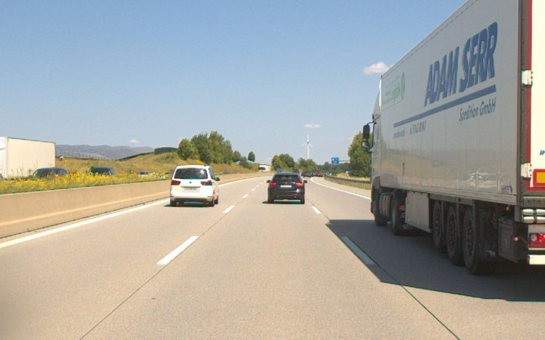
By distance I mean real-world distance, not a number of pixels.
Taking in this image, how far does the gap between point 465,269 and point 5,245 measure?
910 centimetres

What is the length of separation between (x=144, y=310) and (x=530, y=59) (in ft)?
16.8

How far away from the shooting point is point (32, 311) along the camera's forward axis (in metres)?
9.41

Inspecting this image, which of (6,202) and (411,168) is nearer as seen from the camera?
(411,168)

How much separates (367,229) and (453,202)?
8.32 m

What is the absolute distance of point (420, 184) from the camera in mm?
17415

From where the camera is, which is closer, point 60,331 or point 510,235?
point 60,331

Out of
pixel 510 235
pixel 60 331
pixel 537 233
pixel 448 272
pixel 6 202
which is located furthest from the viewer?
pixel 6 202

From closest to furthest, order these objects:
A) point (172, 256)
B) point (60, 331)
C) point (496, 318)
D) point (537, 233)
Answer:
point (60, 331)
point (496, 318)
point (537, 233)
point (172, 256)

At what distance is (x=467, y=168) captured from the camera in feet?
42.7

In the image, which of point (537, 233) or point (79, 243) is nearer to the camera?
point (537, 233)

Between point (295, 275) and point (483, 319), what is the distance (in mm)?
4074

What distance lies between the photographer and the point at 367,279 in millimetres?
12289

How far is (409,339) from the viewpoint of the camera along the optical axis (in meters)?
7.91

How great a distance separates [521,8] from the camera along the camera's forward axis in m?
10.2

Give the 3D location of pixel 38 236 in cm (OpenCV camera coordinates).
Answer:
(-528, 144, 1974)

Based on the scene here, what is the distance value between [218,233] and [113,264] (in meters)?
7.17

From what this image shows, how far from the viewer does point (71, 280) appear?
1199cm

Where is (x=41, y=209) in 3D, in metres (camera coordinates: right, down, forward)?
(-6.04, 0.99, 22.92)

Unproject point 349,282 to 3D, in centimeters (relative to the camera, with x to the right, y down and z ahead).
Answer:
(106, 147, 1180)

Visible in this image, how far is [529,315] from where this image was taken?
9.27 m

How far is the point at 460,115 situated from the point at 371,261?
284 centimetres

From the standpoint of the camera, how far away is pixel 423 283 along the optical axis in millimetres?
11849
